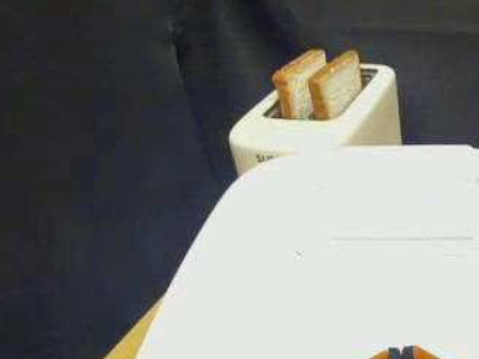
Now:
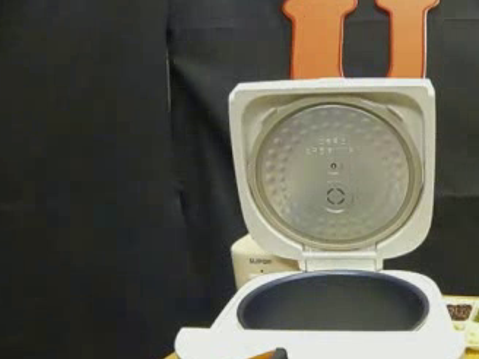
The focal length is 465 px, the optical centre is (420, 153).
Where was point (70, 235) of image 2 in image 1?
[35, 131]
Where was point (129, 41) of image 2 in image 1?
out of view
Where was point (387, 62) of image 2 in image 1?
out of view
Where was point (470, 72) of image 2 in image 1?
out of view
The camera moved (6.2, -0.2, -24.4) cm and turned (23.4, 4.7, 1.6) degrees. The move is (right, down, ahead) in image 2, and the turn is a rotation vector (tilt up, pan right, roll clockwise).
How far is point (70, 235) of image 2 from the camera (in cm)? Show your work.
Match in image 1: (35, 131)
Lens distortion: too large to triangulate
Depth by eye ≈ 65.0 cm
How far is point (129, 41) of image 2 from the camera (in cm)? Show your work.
Match in image 1: out of view, so can't triangulate
Depth by eye ≈ 76.2 cm
